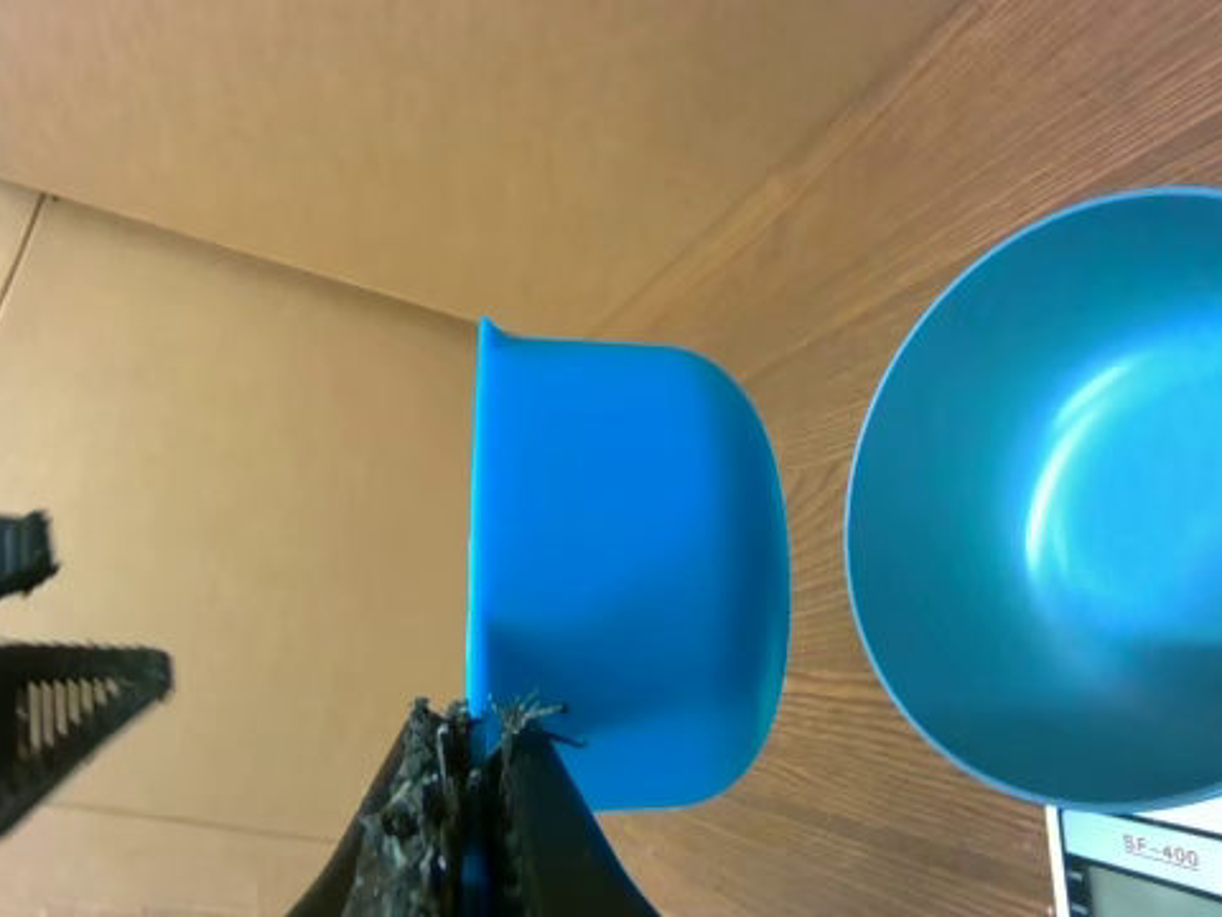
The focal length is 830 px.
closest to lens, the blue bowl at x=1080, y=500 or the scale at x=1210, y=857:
scale
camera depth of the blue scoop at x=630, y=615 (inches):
3.7
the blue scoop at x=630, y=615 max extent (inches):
2.3
